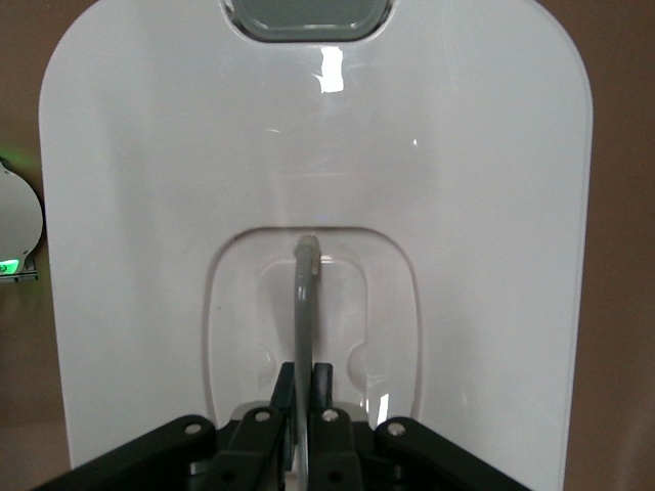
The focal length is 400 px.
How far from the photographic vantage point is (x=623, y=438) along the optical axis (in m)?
0.557

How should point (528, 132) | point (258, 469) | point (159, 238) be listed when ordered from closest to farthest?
point (258, 469), point (528, 132), point (159, 238)

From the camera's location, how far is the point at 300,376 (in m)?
0.142

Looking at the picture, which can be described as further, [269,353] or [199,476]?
[269,353]

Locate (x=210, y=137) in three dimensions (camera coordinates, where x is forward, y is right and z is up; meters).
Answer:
(0.161, -0.049, 0.046)

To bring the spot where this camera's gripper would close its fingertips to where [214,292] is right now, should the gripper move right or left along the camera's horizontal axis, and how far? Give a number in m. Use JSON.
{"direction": "left", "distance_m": 0.042}

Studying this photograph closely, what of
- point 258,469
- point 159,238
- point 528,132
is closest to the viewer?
point 258,469

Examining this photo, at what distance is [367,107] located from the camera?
6.07 inches

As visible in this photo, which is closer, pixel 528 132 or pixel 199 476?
pixel 199 476

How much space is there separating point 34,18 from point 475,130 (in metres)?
0.697

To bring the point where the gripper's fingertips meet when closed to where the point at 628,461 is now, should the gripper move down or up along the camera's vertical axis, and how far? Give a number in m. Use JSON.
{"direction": "down", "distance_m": 0.240}

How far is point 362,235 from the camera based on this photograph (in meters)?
0.168

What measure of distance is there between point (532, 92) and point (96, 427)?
23.1cm

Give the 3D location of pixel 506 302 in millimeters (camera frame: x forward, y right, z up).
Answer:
(163, 72, -22)

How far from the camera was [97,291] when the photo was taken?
172 millimetres

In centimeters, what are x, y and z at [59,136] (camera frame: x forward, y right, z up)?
(16.0, -11.1, 4.6)

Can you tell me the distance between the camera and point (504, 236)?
15.9cm

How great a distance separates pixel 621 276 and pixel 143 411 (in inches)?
23.10

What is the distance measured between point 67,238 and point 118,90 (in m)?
0.066

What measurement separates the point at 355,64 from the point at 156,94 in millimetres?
81

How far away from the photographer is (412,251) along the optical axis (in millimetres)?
166

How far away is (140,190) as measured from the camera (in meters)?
0.167

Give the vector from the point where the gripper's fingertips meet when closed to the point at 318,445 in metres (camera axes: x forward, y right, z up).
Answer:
(-0.066, 0.007, 0.014)

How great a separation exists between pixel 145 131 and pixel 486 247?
0.482 ft

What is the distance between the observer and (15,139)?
601mm

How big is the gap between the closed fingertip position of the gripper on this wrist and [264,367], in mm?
27

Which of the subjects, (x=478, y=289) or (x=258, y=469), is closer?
(x=258, y=469)
